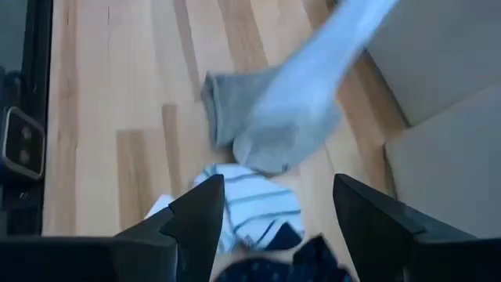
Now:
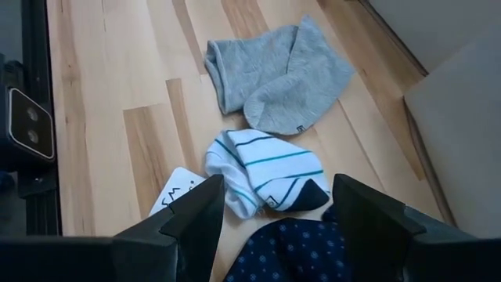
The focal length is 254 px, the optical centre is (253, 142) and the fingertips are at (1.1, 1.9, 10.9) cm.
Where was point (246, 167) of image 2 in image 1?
[229, 205]
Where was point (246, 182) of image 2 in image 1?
[227, 218]
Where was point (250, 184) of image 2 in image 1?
[230, 221]
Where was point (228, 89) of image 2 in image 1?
[221, 123]
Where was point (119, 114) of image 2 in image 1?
[112, 134]
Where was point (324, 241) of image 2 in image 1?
out of view
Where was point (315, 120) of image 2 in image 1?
[301, 159]
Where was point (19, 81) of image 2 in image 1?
[17, 94]
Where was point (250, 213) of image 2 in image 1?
[226, 249]
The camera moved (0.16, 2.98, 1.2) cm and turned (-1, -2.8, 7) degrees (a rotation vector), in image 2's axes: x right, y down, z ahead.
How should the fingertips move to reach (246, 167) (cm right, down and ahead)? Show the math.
Same point in image 1: (229, 205)
Lens distortion: small
Without the rotation = (229, 205) rotated by (1, 2.8, -7) degrees = (249, 202)
Parallax in y = 202 − 167 = 35 px
Pixels from centre = 202 − 142 = 60 px
Depth = (focal length × move down − pixels from centre × move ahead) / parallax = (254 × 2.98 − 60 × 1.2) / 35 = (756.92 − 72) / 35 = 684.92 / 35 = 19.6 cm
Right of the camera = (x − centre x) × depth / focal length = (246 − 253) × 19.6 / 254 = -0.5 cm
Down from the camera = (y − centre y) × depth / focal length = (167 − 142) × 19.6 / 254 = 1.9 cm
From the fingertips = (right, down, depth) − fingertips = (-0.5, 1.9, 19.6) − (1.1, 1.9, 10.9) = (-1.6, 0.0, 8.7) cm
Between the fingers? no
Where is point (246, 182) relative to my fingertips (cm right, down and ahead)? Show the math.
Same point in image 1: (227, 218)
Lens distortion: small
Without the rotation = (227, 218) rotated by (1, 2.8, -7) degrees = (249, 215)
Parallax in y = 215 − 182 = 33 px
Pixels from centre = 215 − 142 = 73 px
Depth = (focal length × move down − pixels from centre × move ahead) / parallax = (254 × 2.98 − 73 × 1.2) / 33 = (756.92 − 87.6) / 33 = 669.32 / 33 = 20.3 cm
Right of the camera = (x − centre x) × depth / focal length = (246 − 253) × 20.3 / 254 = -0.6 cm
Down from the camera = (y − centre y) × depth / focal length = (182 − 142) × 20.3 / 254 = 3.2 cm
From the fingertips = (right, down, depth) − fingertips = (-0.6, 3.2, 20.3) − (1.1, 1.9, 10.9) = (-1.7, 1.3, 9.4) cm
Between the fingers? no
